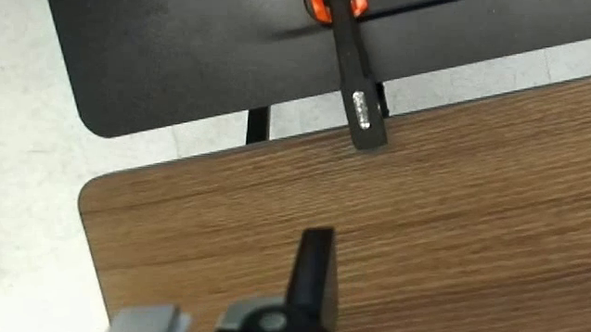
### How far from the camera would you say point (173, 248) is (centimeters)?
41.5 cm.

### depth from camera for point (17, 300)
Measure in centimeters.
That's 123.2 cm.

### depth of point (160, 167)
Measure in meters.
Depth: 0.411 m.

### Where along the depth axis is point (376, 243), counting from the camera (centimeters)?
It's about 39.3 cm away.

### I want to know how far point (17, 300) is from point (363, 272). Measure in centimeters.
My estimate is 98.5 cm.

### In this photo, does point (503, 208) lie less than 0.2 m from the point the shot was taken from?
No

